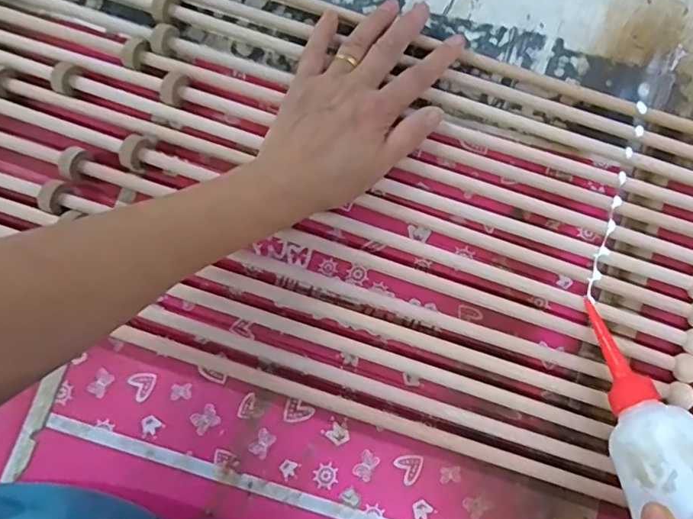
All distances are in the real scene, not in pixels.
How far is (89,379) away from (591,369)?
0.36 m

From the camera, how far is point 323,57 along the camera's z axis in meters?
0.42

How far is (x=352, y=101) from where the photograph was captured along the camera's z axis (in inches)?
15.46

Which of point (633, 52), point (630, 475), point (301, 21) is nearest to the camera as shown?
point (630, 475)

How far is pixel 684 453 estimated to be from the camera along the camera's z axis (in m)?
0.28

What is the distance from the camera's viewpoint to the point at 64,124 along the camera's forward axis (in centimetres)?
47.9

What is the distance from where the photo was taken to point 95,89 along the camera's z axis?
0.47 metres

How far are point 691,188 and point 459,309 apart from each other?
196 mm

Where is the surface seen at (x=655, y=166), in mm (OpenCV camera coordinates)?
(229, -68, 380)

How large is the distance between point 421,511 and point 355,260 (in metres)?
0.18

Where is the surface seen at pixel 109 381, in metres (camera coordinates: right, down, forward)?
(-0.167, 0.087, 0.438)

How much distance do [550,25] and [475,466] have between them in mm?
342

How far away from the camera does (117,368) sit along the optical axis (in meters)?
0.44

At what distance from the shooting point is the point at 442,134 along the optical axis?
0.41 m

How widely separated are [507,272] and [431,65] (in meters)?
0.17

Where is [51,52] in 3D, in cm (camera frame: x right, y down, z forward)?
(-23.0, -16.6, 47.8)

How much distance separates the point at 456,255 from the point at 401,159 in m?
0.08

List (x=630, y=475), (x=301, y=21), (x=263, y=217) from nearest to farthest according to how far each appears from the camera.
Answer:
(x=630, y=475)
(x=263, y=217)
(x=301, y=21)

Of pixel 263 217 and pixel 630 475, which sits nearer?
pixel 630 475

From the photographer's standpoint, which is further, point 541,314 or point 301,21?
point 301,21

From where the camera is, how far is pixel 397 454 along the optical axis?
0.40 m

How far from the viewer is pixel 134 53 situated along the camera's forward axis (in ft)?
1.48

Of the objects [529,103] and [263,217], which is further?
[529,103]
